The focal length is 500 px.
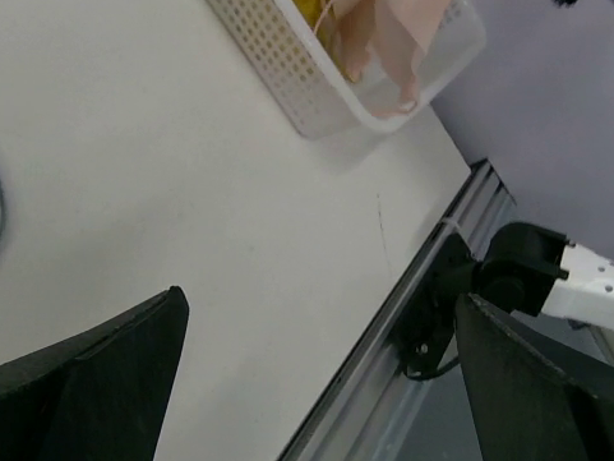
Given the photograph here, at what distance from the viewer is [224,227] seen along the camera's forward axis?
42.7 cm

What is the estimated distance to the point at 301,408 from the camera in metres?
0.42

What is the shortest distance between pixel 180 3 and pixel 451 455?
528mm

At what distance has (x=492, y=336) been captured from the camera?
11.2 centimetres

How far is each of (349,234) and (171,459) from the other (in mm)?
271

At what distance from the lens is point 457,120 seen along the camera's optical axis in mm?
755

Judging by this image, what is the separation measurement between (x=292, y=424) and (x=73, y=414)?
348 mm

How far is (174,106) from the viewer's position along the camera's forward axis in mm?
432

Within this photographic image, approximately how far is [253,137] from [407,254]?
0.740 feet

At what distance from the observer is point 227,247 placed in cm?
42.4

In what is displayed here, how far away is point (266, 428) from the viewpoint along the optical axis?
0.40 metres

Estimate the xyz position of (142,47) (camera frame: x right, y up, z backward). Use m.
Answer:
(-0.137, 0.153, -0.430)

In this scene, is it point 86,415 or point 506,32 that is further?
point 506,32

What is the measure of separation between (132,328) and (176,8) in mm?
425

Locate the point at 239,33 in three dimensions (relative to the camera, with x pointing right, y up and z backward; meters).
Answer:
(-0.063, 0.187, -0.482)

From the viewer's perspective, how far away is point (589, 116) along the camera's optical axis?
0.65 m

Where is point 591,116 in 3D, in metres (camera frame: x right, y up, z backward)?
(0.383, 0.153, -0.648)

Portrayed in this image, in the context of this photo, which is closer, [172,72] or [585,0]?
[172,72]

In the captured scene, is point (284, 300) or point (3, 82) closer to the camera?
point (3, 82)

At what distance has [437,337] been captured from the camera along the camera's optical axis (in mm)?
530

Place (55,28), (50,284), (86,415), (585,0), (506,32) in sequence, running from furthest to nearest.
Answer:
(506,32)
(585,0)
(55,28)
(50,284)
(86,415)

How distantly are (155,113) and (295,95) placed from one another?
5.23 inches

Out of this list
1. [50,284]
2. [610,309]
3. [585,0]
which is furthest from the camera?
[585,0]
